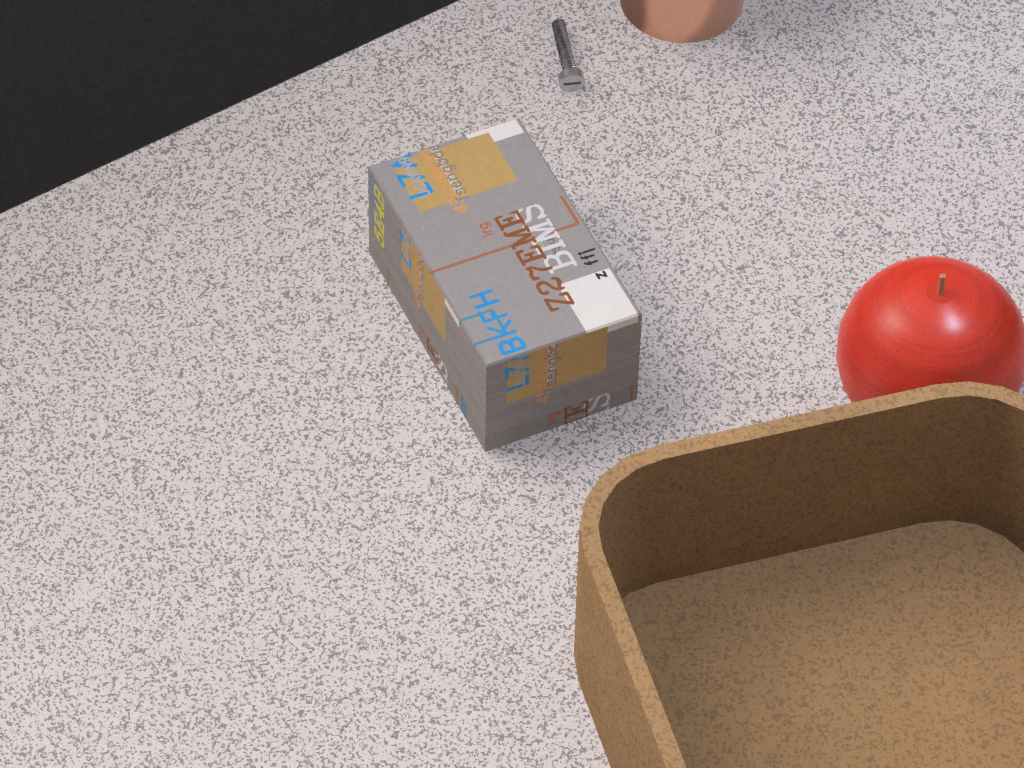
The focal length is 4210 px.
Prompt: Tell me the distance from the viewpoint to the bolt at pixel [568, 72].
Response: 1.81 meters

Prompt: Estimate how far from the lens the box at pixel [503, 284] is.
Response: 1.67 meters

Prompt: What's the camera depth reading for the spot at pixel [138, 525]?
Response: 1.66 meters

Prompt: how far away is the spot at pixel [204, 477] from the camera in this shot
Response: 1.68 meters

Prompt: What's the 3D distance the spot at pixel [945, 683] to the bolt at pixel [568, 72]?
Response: 0.35 meters

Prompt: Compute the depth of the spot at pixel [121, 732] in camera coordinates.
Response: 1.60 meters

